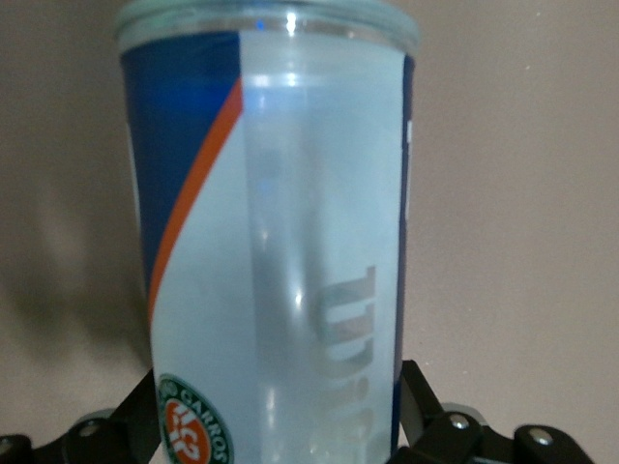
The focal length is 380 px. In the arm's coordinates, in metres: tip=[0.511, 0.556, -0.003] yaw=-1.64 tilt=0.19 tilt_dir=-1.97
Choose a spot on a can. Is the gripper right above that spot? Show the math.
Can: pixel (269, 111)
Going straight down, the gripper lands at: (287, 369)
Offset right in the picture: about -0.009 m
Offset up in the picture: about 0.100 m
Picture right, in the arm's axes = (cos(yaw), sin(yaw)) = (cos(-1.64), sin(-1.64)) = (-0.069, -0.998)
Picture up, in the arm's axes = (-sin(yaw), cos(yaw)) = (0.998, -0.069)
Move = offset right * picture right + offset up * picture up = -0.009 * (-0.069, -0.998) + 0.100 * (0.998, -0.069) = (0.100, 0.002) m
New position = tip + move = (0.511, 0.556) + (0.100, 0.002) = (0.611, 0.558) m
Length of the move = sqrt(0.100^2 + 0.002^2) = 0.100 m
Lined up (within 0.02 m)? 0.100 >= 0.02, so no
